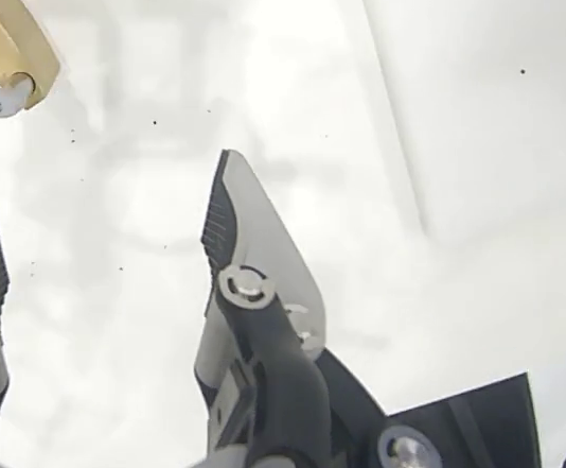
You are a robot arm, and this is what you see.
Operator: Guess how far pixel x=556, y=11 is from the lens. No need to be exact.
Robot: 7 inches.
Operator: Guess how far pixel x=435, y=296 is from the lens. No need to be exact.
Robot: 9 inches.
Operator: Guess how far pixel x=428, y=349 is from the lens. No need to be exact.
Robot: 10 inches.
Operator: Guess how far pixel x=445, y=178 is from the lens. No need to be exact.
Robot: 8 inches.
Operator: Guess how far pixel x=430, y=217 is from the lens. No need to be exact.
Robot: 8 inches.
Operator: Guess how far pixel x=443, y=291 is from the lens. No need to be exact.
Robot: 9 inches.
